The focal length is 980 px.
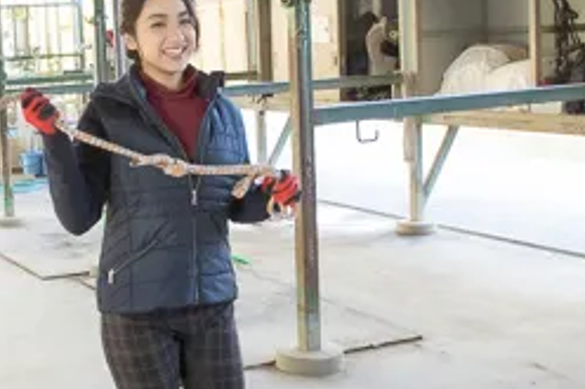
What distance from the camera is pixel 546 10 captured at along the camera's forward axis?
6.12 metres

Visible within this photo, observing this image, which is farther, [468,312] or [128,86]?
[468,312]

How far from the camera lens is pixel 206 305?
194cm

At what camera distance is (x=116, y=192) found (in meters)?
1.95

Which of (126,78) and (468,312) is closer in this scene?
(126,78)

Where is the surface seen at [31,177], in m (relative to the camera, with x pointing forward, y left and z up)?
(9.16, 2.49, 0.15)

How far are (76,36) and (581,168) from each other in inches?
223

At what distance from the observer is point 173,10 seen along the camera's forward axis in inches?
75.7

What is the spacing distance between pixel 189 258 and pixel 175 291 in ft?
0.24

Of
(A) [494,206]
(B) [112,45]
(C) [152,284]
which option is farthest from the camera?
(A) [494,206]

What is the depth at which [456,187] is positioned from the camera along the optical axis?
27.9ft

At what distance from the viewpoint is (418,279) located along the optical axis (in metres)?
5.34

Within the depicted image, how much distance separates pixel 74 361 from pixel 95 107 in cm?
217

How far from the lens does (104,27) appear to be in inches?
225

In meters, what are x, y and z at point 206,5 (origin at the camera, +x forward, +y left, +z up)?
(8.13, 0.72, 1.58)

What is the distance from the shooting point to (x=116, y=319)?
75.4 inches

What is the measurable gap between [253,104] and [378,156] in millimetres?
3966

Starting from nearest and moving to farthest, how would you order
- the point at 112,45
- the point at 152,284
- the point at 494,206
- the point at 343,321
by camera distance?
the point at 152,284, the point at 343,321, the point at 112,45, the point at 494,206

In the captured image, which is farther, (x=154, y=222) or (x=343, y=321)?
(x=343, y=321)

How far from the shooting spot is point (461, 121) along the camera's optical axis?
19.8ft

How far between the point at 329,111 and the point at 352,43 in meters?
3.62

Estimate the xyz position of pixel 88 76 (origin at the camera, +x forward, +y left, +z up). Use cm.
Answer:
(762, 162, 93)

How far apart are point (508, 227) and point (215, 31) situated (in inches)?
114
